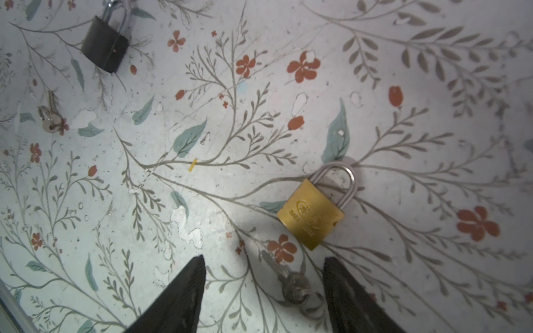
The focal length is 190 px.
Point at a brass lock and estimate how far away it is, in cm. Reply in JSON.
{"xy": [312, 212], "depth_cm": 9.1}
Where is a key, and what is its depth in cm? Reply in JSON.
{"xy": [294, 283], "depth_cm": 10.3}
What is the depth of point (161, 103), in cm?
13.4
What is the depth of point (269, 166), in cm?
10.9
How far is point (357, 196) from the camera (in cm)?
9.5
